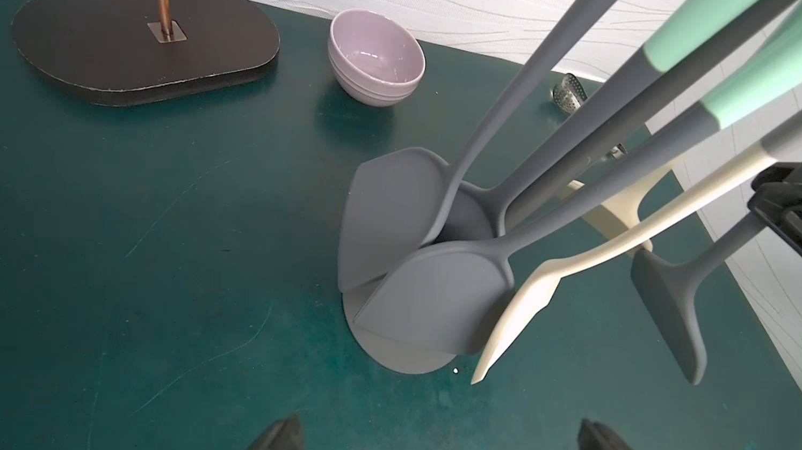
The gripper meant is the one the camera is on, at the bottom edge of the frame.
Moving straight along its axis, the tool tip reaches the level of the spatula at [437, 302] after 4.6 inches.
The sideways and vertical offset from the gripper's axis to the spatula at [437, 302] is 0.1 inches to the left and 1.7 inches down.
